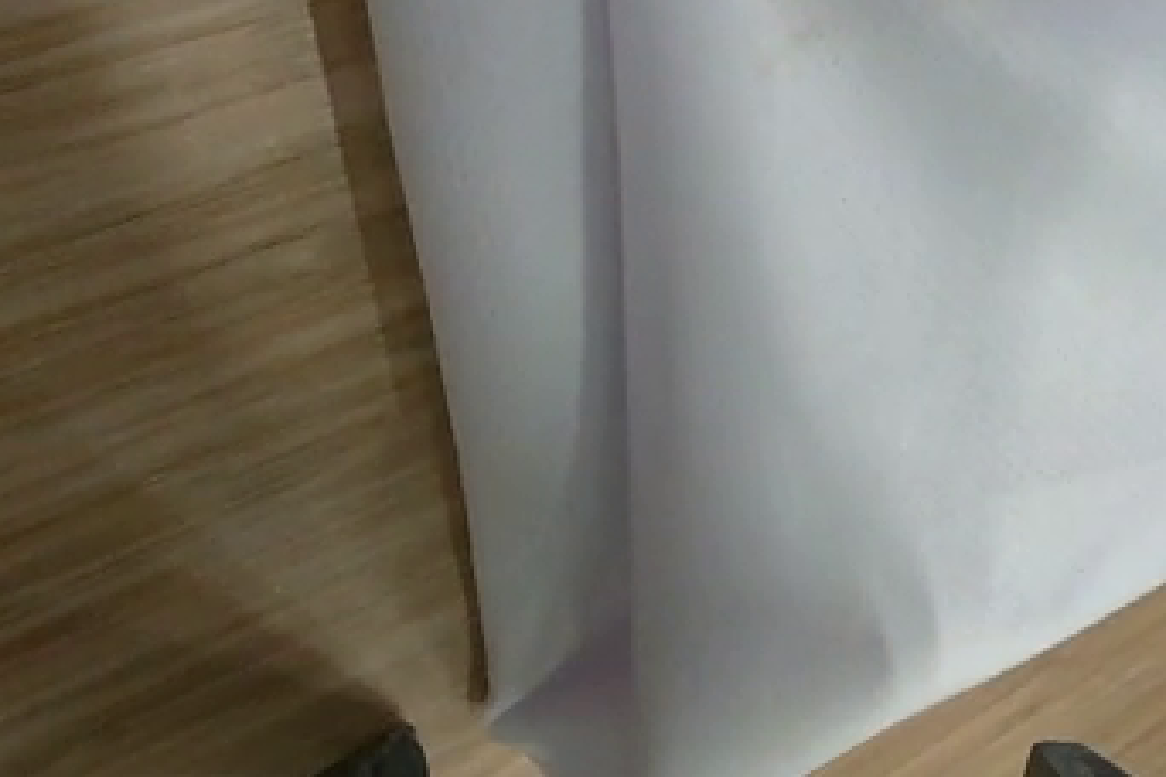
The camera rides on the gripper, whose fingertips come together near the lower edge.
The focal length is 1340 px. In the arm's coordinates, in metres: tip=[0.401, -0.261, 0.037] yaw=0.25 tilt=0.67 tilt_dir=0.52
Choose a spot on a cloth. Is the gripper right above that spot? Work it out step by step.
Cloth: pixel (888, 315)
Spot straight below the gripper: (730, 750)
Error right in the picture ≈ 0.024 m
Error up in the picture ≈ 0.045 m
Picture right, in the arm's axes = (cos(yaw), sin(yaw)) = (cos(0.25), sin(0.25)) = (0.969, 0.247)
Picture up, in the arm's axes = (-sin(yaw), cos(yaw)) = (-0.247, 0.969)
Move = error right × picture right + error up × picture up = 0.024 × (0.969, 0.247) + 0.045 × (-0.247, 0.969) = (0.012, 0.050) m
New position = tip + move = (0.401, -0.261) + (0.012, 0.050) = (0.413, -0.211) m
Length of the move = √(0.012² + 0.050²) = 0.051 m
Lined up (within 0.02 m)? 0.051 ≥ 0.02, so no
